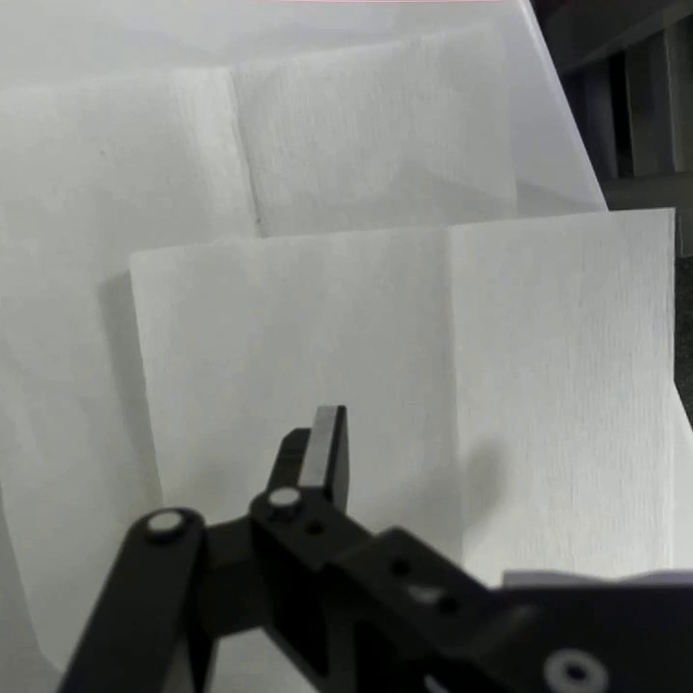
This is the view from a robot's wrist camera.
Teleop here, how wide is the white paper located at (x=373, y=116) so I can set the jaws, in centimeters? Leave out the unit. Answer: 4.7
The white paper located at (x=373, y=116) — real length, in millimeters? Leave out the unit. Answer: 72
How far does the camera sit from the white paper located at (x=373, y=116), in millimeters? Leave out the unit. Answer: 177
